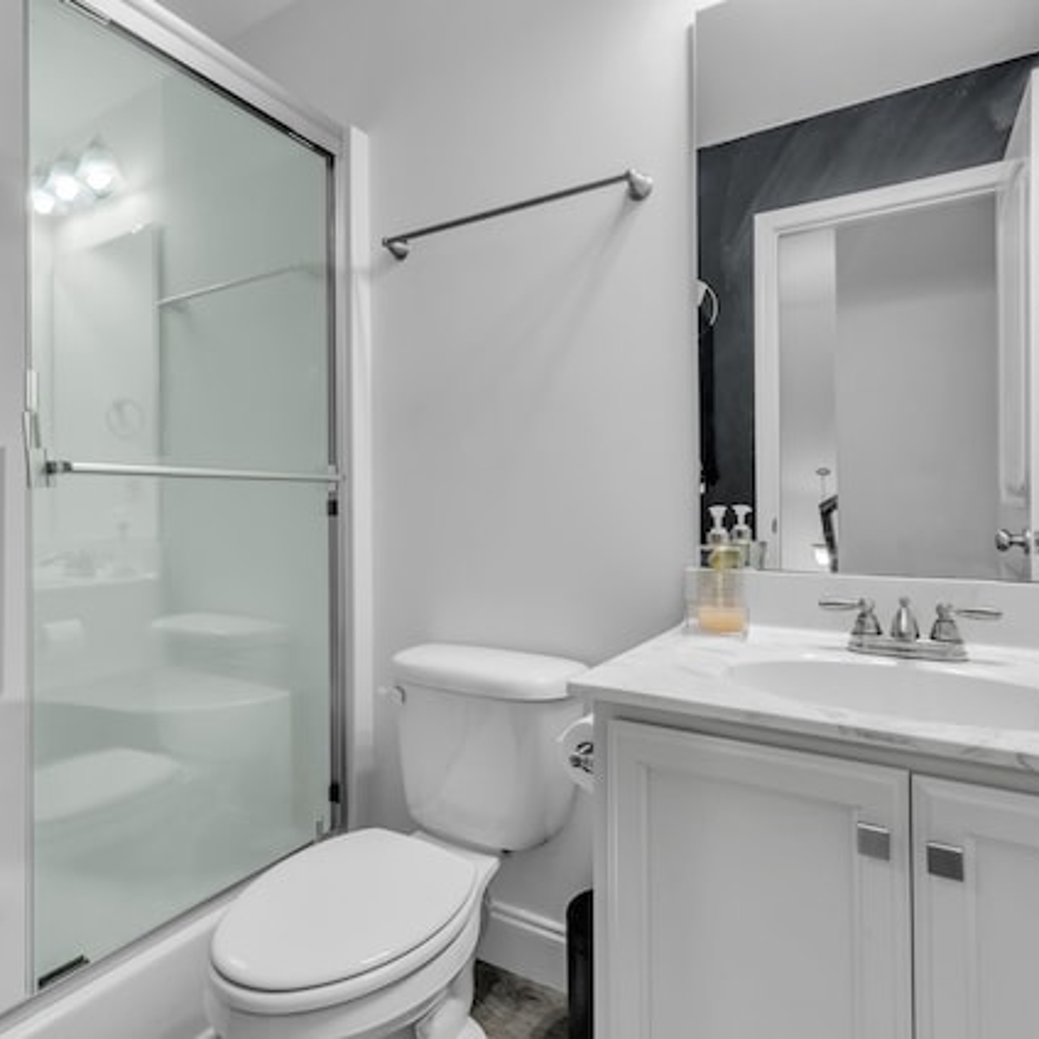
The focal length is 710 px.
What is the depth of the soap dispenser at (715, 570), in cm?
128.4
